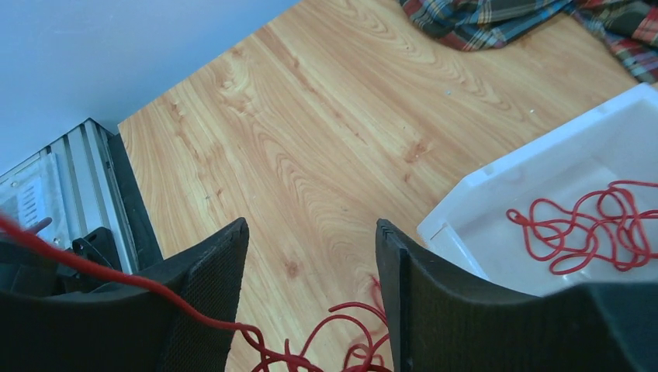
**Question:** Quick sanity check: is the white bin at (599, 150) closer than 60 cm to the end effector tips?
**Answer:** Yes.

